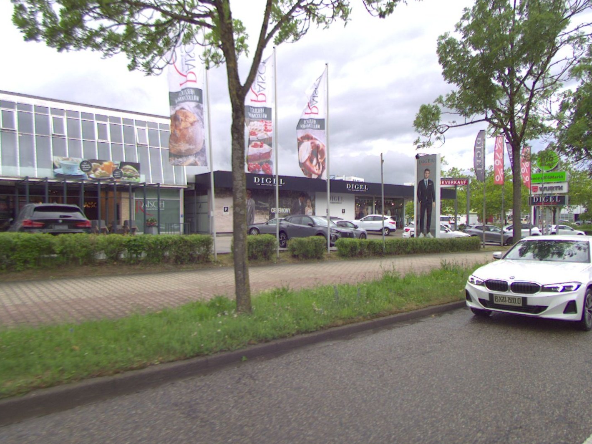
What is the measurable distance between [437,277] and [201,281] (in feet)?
19.0

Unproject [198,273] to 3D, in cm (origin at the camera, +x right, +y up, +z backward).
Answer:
(-255, -129, -1075)

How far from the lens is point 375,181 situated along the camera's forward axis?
38531 mm

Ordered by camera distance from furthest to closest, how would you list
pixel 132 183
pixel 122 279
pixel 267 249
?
pixel 132 183 > pixel 267 249 > pixel 122 279

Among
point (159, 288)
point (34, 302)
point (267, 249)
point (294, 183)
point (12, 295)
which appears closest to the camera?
point (34, 302)

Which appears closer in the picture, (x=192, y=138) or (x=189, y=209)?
(x=192, y=138)

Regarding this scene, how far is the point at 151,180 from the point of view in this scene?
1075 inches

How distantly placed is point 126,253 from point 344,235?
9.48m

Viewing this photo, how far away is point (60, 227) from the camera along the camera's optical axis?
10753mm

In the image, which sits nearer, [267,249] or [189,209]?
[267,249]

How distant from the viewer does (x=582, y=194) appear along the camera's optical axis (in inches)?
2527

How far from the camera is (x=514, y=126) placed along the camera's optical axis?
1271cm

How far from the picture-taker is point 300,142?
15444 mm

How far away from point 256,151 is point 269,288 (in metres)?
6.29

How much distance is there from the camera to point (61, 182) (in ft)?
81.1

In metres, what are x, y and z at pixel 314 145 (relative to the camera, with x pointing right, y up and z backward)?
(0.68, 2.79, -15.62)

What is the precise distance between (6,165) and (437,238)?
23.7 metres

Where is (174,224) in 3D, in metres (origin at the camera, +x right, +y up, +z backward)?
(-7.54, -0.16, -25.40)

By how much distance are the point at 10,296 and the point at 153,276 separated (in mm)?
3226

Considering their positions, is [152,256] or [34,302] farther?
[152,256]

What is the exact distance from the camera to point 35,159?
27.7 meters

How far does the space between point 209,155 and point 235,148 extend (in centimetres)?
687

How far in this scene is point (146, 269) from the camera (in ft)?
36.0
